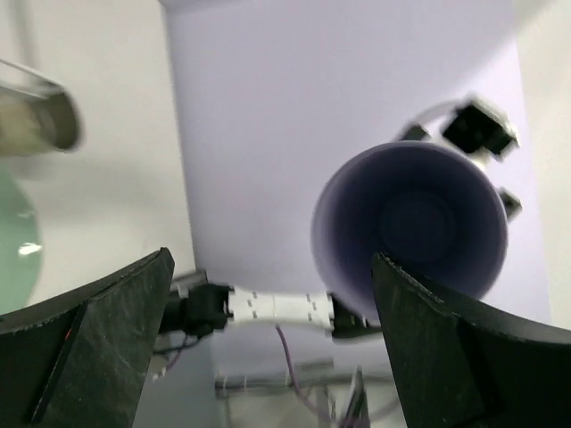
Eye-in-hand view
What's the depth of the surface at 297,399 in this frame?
It's 989 mm away.
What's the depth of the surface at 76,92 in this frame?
It's 535 mm away.
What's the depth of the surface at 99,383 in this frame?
It's 92 mm away.
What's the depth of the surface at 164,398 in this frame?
It's 637 mm away.
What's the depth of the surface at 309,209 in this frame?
It's 893 mm away.
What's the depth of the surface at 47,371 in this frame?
It's 72 mm away.
